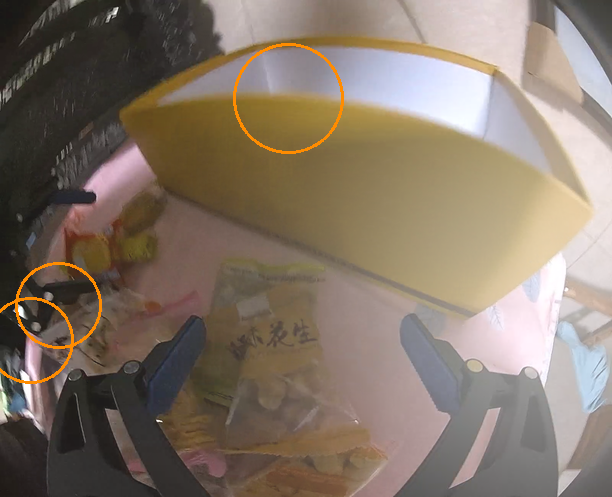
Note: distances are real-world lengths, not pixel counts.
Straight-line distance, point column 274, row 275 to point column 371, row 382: 3.8 inches.
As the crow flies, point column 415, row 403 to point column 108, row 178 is 21.9 inches.
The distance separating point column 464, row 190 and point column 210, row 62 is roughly 11.9 inches.
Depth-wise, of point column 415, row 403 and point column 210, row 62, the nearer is point column 415, row 403.
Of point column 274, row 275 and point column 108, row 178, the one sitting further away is point column 108, row 178.
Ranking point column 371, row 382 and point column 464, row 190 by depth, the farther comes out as point column 371, row 382.
